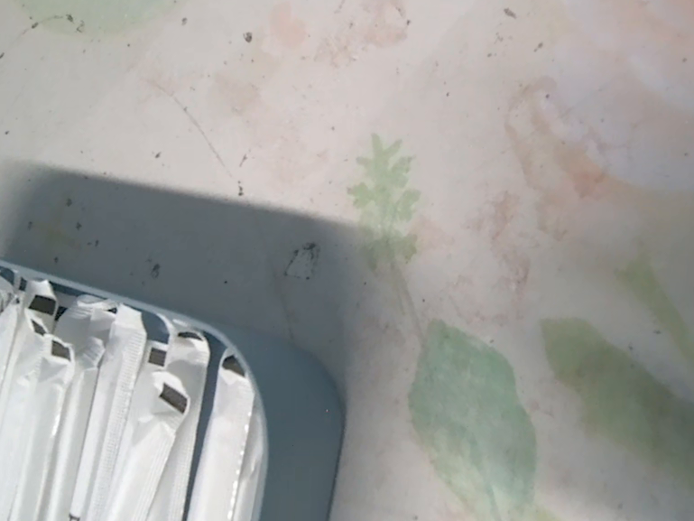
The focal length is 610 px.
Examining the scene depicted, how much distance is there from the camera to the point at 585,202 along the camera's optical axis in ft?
0.478

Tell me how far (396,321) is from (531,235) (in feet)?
0.143

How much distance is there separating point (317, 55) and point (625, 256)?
0.358 feet

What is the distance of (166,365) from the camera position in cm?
19.9

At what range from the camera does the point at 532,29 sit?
15.5cm

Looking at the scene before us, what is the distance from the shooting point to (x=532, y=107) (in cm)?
15.4

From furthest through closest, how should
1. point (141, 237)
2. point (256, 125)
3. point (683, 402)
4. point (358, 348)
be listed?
point (141, 237), point (256, 125), point (358, 348), point (683, 402)

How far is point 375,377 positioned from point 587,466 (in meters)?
0.059

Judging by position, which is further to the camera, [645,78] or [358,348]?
[358,348]

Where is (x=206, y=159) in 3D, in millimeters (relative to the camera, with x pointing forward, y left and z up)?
(211, 46, 32)

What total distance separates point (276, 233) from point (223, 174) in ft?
0.097

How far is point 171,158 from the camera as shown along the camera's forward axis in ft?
0.719

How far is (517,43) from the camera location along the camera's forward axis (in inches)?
6.19

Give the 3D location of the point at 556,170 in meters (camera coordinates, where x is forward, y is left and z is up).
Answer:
(0.150, -0.054, 0.022)

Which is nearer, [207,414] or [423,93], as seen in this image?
[423,93]

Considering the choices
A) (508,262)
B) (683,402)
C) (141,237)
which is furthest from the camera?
(141,237)

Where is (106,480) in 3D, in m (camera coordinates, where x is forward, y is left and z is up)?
(0.210, 0.075, -0.065)

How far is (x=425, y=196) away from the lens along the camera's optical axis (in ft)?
0.551

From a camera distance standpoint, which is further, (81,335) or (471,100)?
(81,335)

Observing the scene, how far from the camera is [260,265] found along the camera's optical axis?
7.72 inches

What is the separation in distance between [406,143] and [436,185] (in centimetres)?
1.5

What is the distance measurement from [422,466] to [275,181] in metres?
0.091

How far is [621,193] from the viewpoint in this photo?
0.141 metres
